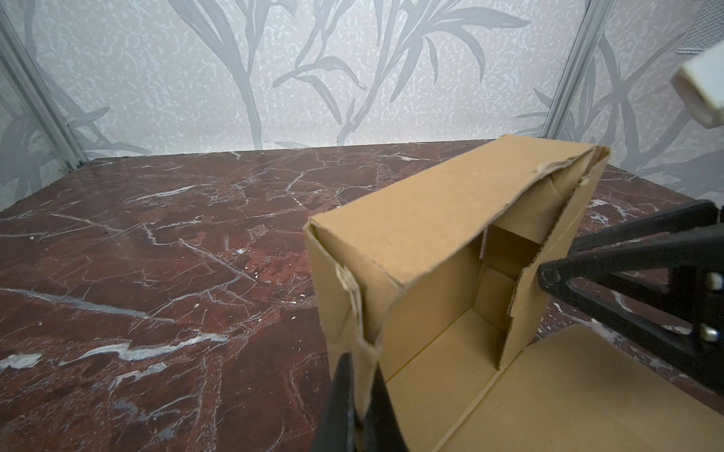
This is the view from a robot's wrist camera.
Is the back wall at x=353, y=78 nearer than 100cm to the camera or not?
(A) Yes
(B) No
(A) Yes
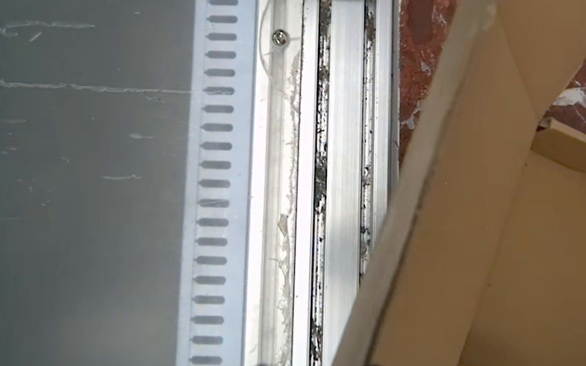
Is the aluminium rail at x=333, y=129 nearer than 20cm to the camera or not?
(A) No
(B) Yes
(A) No
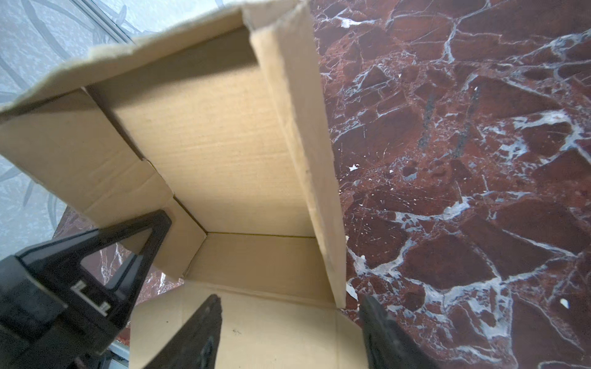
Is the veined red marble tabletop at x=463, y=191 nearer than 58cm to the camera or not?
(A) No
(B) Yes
(B) Yes
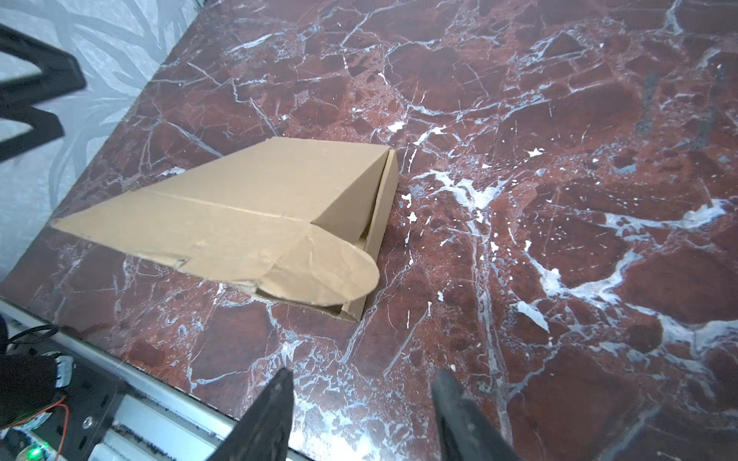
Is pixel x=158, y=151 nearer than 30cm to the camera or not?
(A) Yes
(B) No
(B) No
